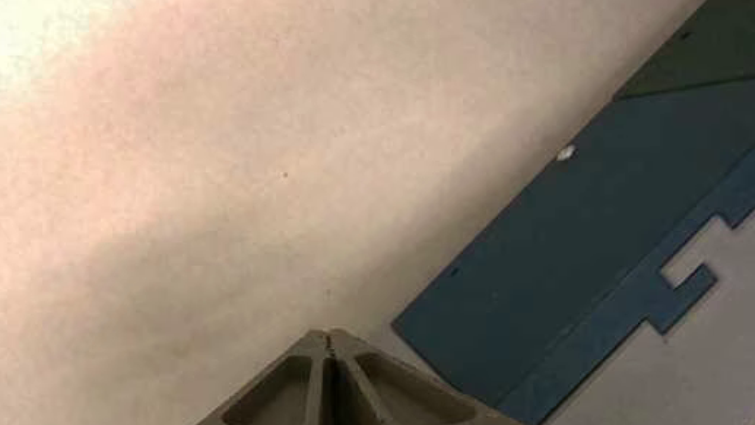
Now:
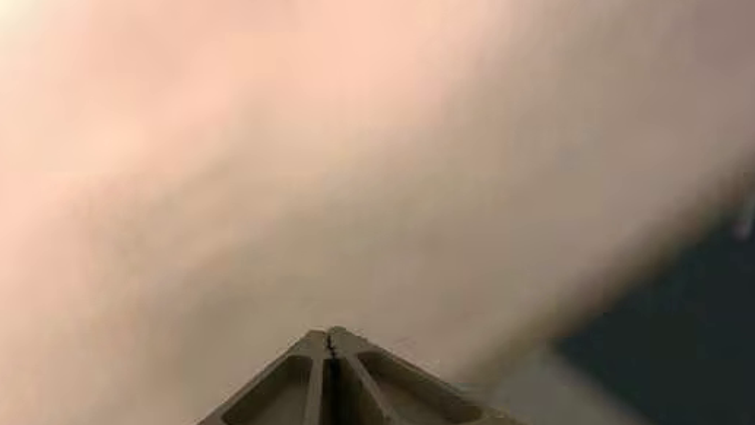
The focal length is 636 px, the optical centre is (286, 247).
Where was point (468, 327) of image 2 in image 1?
hidden
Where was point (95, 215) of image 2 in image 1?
[209, 257]
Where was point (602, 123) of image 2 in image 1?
hidden
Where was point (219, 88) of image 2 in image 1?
[347, 158]
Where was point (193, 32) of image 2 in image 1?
[332, 104]
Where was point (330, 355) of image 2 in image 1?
on the gripper
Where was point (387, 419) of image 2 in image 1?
on the gripper
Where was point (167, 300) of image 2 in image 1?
[260, 349]
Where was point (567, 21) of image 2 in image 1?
hidden
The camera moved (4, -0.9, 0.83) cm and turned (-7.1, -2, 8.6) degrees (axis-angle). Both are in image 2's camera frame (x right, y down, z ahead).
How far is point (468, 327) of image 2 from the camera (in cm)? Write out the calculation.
Match in image 1: hidden, so can't triangulate
Depth: about 21.5 cm
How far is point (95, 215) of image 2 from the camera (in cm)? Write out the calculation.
Match in image 1: (209, 257)
Lens distortion: small
With the camera's turn undone = (209, 257) rotated by (7.1, 2, -8.6) degrees = (228, 188)
Disparity in x = 228 - 95 = 133 px
Pixels from centre = 228 - 286 = -58 px
Depth = (focal length * move right - pixels from centre * move ahead) / disparity = (636 * 4 - (-58) * 0.83) / 133 = (2544 - (-48.14)) / 133 = 2592.14 / 133 = 19.5 cm
